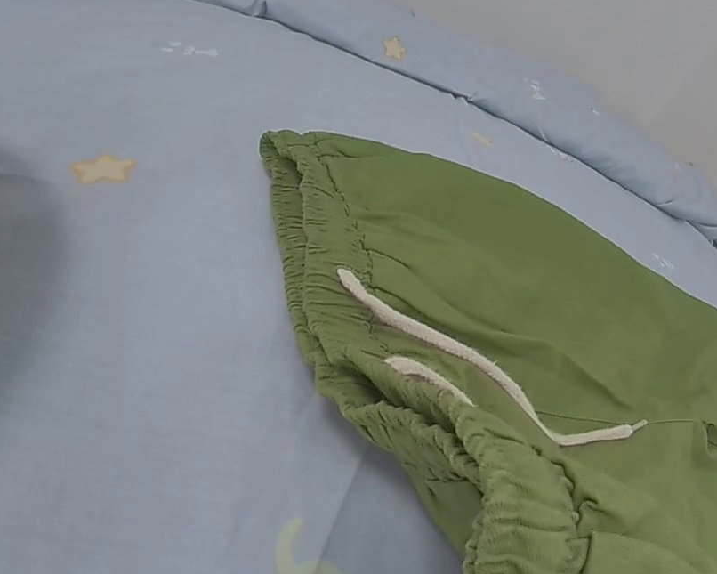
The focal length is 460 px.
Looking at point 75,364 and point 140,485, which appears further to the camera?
point 75,364

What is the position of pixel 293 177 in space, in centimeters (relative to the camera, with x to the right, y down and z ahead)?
(-3.8, -6.3, 27.7)

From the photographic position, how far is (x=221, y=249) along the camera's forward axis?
234 millimetres

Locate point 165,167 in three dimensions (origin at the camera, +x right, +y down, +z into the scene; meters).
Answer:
(-0.111, -0.070, 0.270)

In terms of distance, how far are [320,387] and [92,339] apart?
0.296ft

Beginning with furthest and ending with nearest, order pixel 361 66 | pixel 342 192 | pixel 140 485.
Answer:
pixel 361 66 > pixel 342 192 > pixel 140 485

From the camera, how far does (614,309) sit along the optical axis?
0.332m

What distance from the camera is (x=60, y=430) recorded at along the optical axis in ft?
0.465

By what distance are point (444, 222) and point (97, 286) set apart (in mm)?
206

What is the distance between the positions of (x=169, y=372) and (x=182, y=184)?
0.128 m

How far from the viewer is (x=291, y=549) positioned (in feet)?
0.448

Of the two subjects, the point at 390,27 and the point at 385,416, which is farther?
the point at 390,27

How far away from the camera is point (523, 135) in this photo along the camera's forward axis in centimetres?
67.6

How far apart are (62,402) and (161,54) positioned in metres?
0.350

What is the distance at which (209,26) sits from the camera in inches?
19.58

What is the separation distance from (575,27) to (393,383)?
1.820m

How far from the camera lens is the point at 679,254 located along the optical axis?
2.101ft

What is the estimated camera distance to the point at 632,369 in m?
0.278

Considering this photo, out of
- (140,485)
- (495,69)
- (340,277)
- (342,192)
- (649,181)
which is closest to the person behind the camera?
(140,485)

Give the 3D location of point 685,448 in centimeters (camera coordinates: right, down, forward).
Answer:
(19.8, 9.2, 22.2)

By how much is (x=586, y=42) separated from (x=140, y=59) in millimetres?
1673

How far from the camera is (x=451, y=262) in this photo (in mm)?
247

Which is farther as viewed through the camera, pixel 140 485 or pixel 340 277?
pixel 340 277
